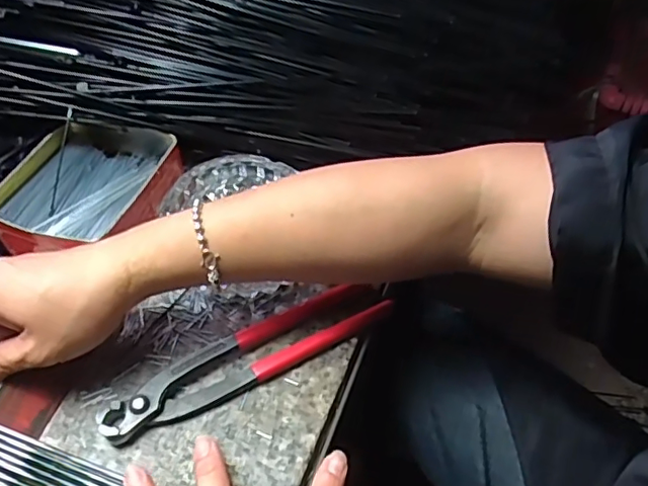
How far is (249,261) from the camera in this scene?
0.325 meters

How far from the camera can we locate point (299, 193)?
32.0cm

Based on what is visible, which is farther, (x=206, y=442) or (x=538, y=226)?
(x=206, y=442)

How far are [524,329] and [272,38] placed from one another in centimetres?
34.3

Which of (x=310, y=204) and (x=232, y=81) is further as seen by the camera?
(x=232, y=81)

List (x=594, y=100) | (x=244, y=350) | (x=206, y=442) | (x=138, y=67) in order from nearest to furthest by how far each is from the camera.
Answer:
(x=206, y=442) < (x=244, y=350) < (x=138, y=67) < (x=594, y=100)

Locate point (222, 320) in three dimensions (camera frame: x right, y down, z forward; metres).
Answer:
(-0.071, 0.054, 0.404)

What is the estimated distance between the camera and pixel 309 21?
0.483 metres

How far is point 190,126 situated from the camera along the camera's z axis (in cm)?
45.6

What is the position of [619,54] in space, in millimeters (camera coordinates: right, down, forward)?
(569, -364, 1113)

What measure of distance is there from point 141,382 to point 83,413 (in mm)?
38

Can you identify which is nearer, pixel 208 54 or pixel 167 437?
pixel 167 437

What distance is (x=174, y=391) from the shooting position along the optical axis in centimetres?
36.3

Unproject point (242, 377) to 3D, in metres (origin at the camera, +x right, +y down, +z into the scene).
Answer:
(-0.052, 0.085, 0.365)

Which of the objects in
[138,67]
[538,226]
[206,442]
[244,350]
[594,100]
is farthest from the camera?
[594,100]

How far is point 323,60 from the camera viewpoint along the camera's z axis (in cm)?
46.9

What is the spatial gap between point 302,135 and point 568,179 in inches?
9.56

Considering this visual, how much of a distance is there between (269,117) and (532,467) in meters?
0.338

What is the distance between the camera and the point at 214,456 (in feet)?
1.031

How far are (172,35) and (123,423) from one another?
0.987 ft

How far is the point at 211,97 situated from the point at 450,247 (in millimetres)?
237

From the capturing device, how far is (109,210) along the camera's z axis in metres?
0.436

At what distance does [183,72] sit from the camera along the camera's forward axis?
458 mm
